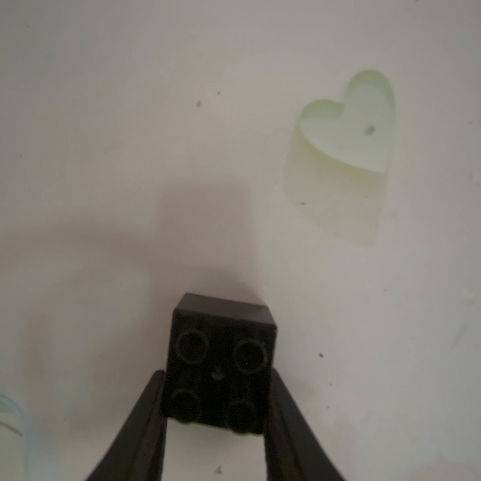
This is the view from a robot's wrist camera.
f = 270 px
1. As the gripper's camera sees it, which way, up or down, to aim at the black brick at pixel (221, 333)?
up
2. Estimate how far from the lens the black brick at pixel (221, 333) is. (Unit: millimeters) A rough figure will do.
approx. 84 millimeters
